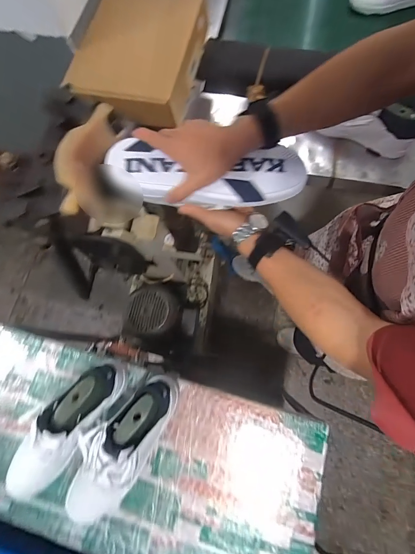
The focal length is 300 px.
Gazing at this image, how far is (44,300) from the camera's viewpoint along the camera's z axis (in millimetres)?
1618

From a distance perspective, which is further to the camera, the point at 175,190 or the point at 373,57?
the point at 175,190

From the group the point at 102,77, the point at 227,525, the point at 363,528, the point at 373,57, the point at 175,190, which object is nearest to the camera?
the point at 373,57

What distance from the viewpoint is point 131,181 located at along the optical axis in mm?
432

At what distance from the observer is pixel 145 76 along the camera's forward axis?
693 mm

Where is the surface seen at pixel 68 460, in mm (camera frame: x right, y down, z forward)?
(-267, 351, 659)

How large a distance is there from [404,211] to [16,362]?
824 mm

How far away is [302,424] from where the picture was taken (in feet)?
2.074

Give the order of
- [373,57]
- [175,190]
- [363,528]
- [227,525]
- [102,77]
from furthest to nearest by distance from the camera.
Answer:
1. [363,528]
2. [102,77]
3. [227,525]
4. [175,190]
5. [373,57]

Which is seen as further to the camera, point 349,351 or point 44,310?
point 44,310

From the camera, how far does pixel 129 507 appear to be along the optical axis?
634 mm

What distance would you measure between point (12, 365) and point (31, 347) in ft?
0.182

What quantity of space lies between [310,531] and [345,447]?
0.781 meters

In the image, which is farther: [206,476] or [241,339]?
[241,339]

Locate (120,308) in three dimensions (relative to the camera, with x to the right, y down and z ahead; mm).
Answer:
(-416, 141, 1531)

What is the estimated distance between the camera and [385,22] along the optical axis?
893mm

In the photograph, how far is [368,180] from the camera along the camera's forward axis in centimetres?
73.1

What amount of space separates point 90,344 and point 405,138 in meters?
1.302

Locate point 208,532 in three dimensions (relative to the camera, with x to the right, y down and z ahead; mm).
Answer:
(7, 467, 621)

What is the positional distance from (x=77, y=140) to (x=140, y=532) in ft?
2.311

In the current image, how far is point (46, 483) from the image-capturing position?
0.655 metres

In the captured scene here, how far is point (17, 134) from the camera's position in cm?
99.8

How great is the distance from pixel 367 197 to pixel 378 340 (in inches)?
24.41
